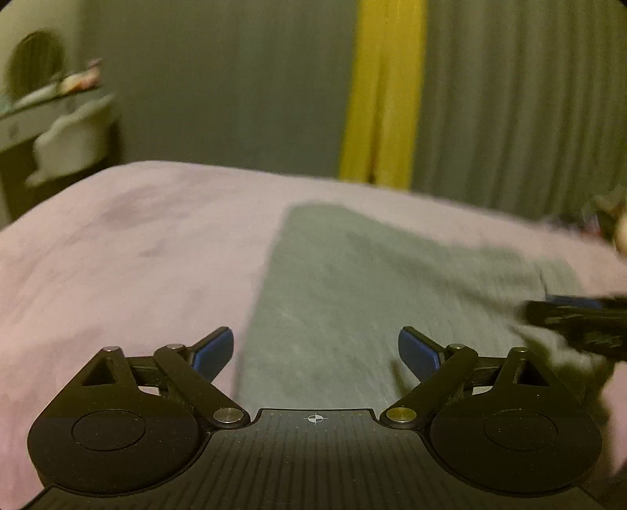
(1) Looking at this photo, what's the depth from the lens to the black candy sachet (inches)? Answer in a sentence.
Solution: I can't tell, because I don't see any black candy sachet.
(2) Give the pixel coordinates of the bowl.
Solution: This photo doesn't show any bowl.
